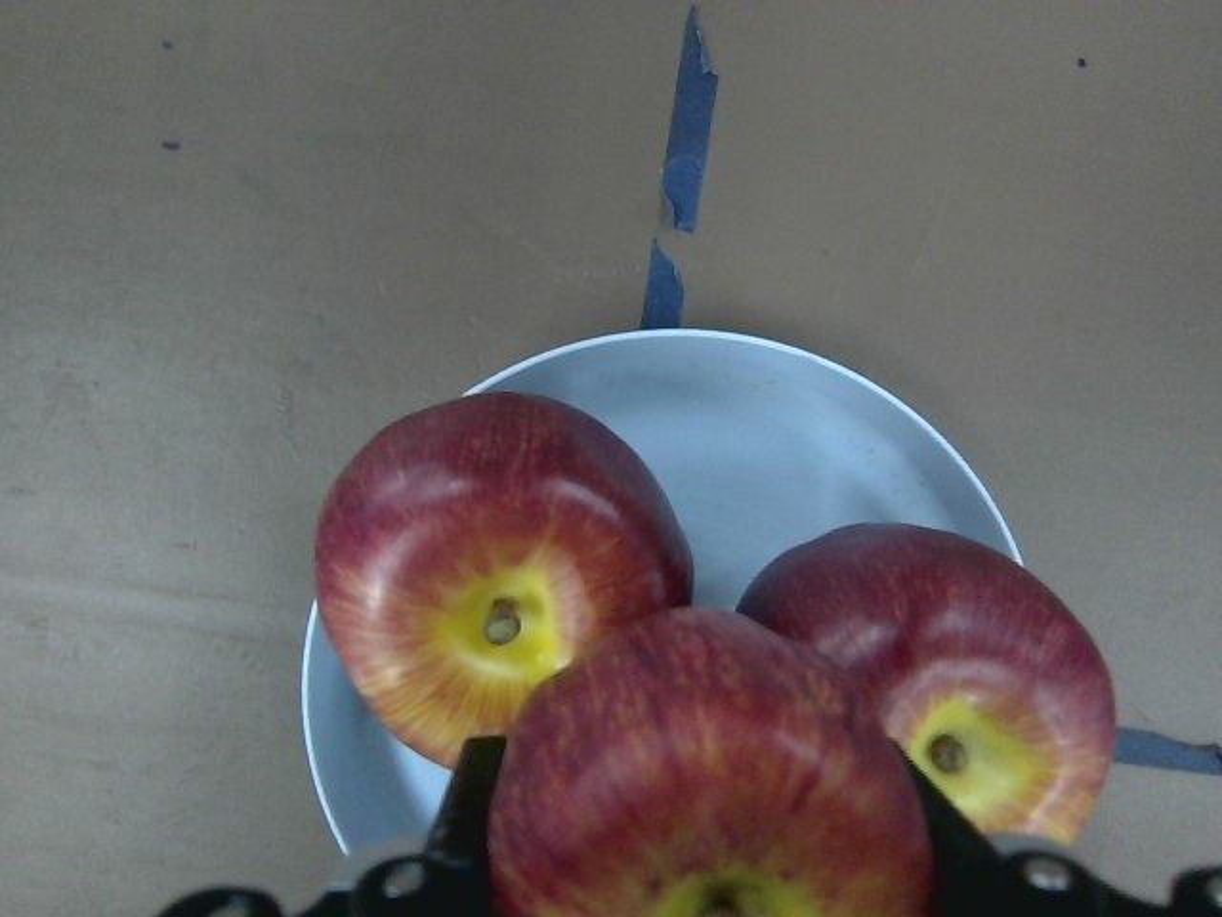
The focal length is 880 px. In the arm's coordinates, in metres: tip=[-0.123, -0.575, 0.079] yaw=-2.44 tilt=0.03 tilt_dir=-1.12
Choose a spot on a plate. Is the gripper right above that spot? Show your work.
Plate: at (774, 447)
Going straight down, the gripper lands at: (659, 657)
Offset right in the picture ~ 0.029 m
Offset up in the picture ~ 0.056 m
Picture right, in the arm's axes = (cos(yaw), sin(yaw)) = (cos(-2.44), sin(-2.44)) = (-0.764, -0.645)
Picture up, in the arm's axes = (-sin(yaw), cos(yaw)) = (0.645, -0.764)
Move = offset right * picture right + offset up * picture up = 0.029 * (-0.764, -0.645) + 0.056 * (0.645, -0.764) = (0.014, -0.061) m
Target = tip + move = (-0.123, -0.575) + (0.014, -0.061) = (-0.109, -0.636) m
Length of the move = sqrt(0.014**2 + (-0.061)**2) = 0.063 m
Lined up (within 0.02 m)? 0.063 >= 0.02, so no
